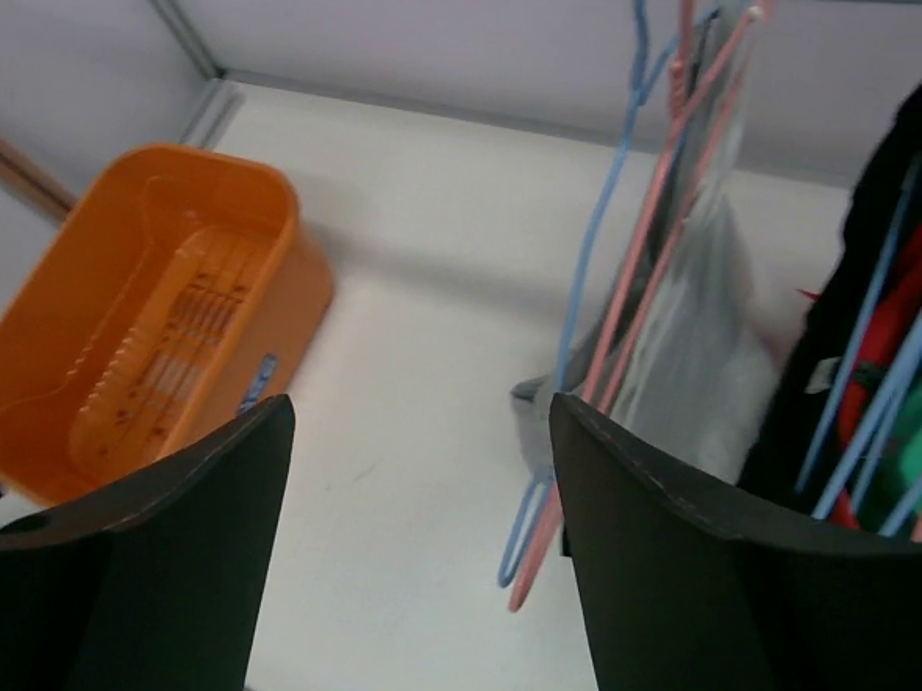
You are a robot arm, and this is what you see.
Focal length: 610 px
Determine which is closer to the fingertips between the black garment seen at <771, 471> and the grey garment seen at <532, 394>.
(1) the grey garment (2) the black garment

2

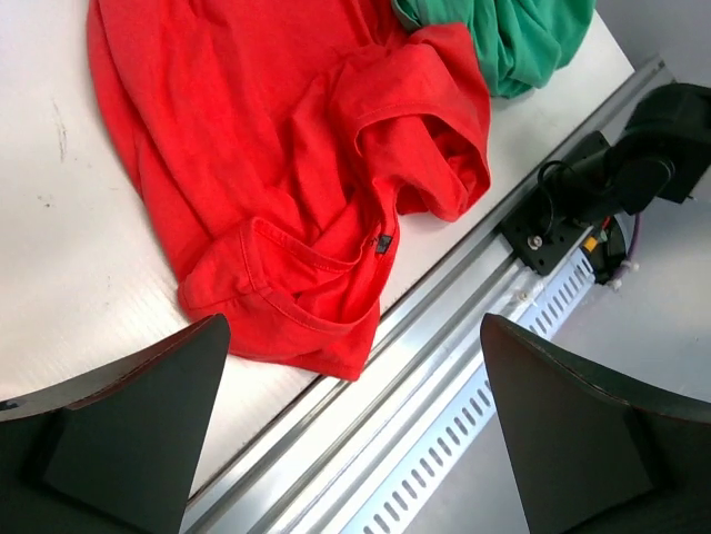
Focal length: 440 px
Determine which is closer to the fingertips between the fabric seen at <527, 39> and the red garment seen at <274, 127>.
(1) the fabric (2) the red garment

2

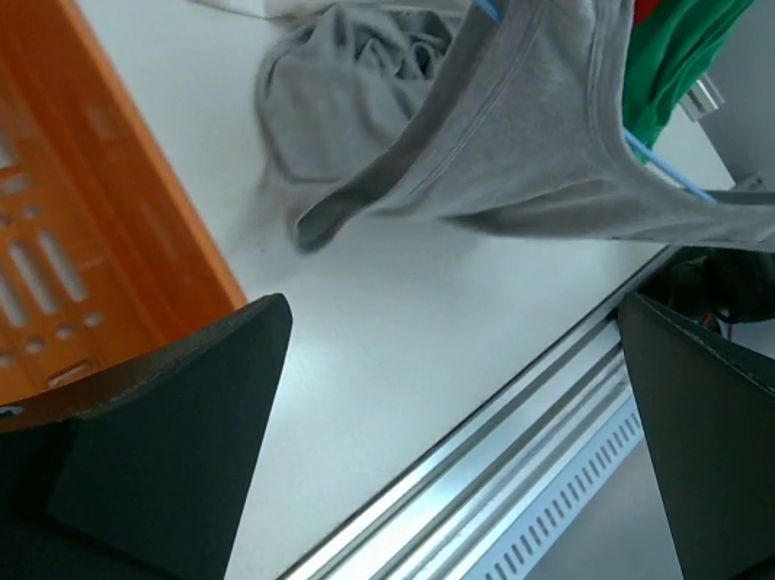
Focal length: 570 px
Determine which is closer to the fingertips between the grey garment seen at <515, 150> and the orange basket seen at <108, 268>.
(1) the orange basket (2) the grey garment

2

